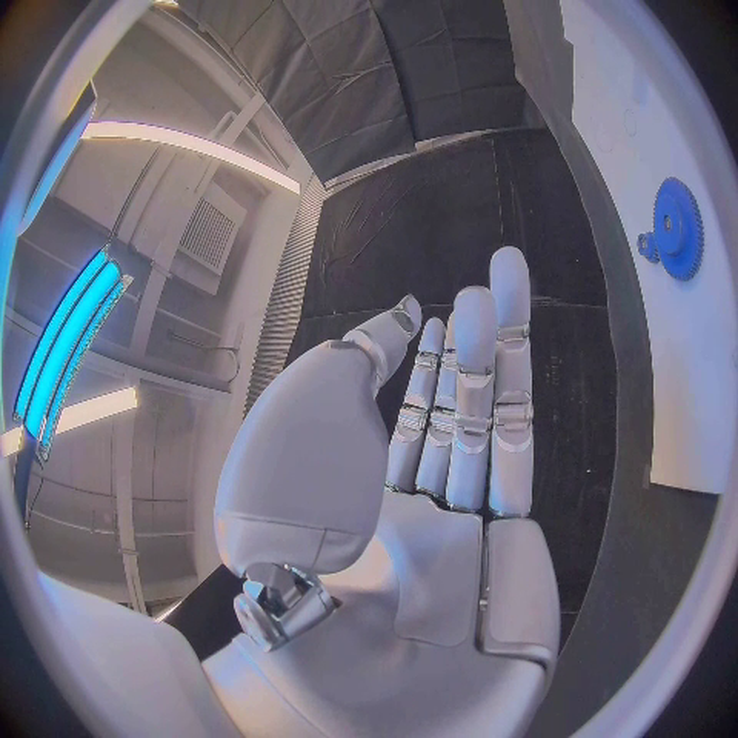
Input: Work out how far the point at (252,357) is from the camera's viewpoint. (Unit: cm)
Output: 122.3 cm
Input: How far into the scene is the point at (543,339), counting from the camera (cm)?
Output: 53.3 cm
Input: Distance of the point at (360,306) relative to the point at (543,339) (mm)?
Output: 699 mm
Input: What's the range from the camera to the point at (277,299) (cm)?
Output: 121.8 cm
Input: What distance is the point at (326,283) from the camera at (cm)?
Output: 100.3 cm
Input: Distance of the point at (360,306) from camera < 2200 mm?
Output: Yes
